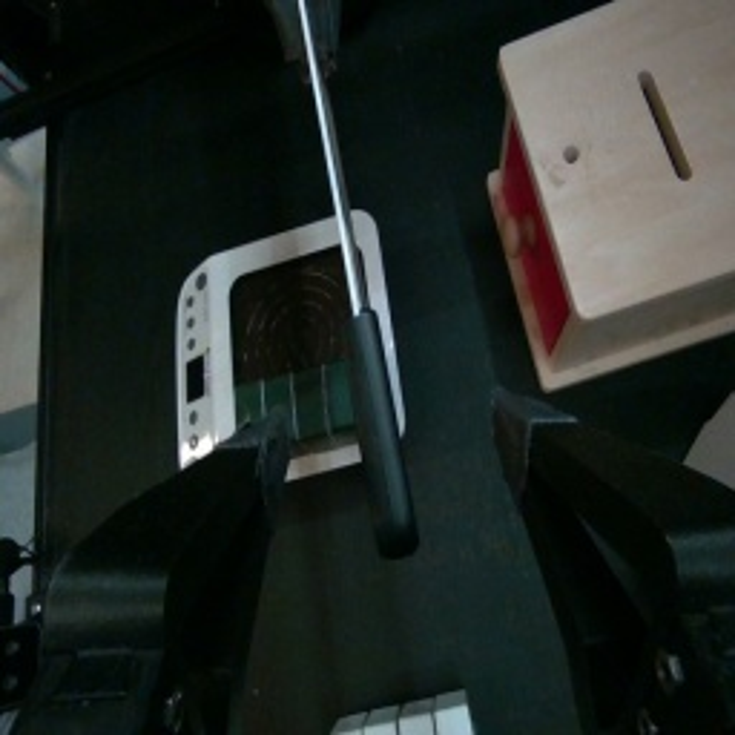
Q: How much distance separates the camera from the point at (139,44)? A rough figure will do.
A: 19 in
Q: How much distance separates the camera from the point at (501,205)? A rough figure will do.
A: 14 in
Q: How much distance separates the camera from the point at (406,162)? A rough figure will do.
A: 16 in
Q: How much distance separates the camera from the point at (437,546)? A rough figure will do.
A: 12 in
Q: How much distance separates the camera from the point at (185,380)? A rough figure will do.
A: 14 in
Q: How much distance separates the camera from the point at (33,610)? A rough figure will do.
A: 13 in
